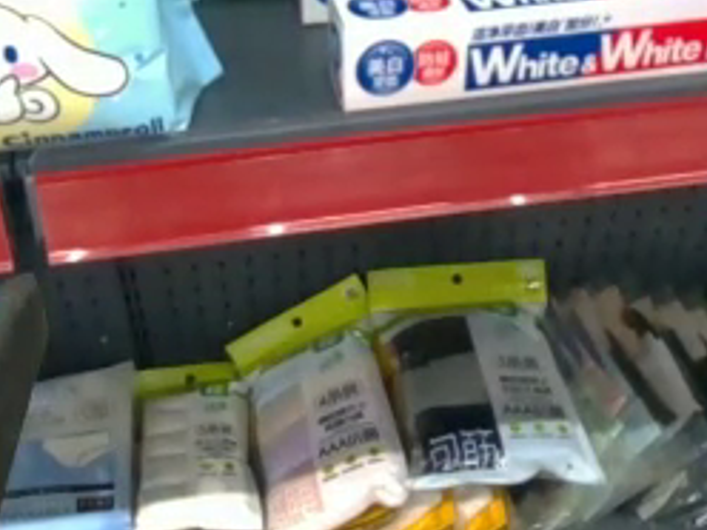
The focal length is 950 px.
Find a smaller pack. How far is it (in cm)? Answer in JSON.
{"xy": [488, 423], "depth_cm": 68.0}
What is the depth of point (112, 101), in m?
0.387
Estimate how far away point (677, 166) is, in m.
0.431
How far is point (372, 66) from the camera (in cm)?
40.4
